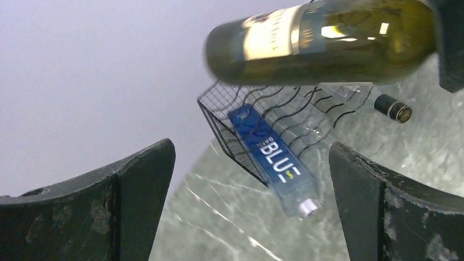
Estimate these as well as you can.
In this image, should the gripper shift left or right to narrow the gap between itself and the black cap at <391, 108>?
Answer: right
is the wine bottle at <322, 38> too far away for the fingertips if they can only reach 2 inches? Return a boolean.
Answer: True
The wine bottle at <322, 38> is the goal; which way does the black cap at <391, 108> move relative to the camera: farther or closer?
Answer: closer
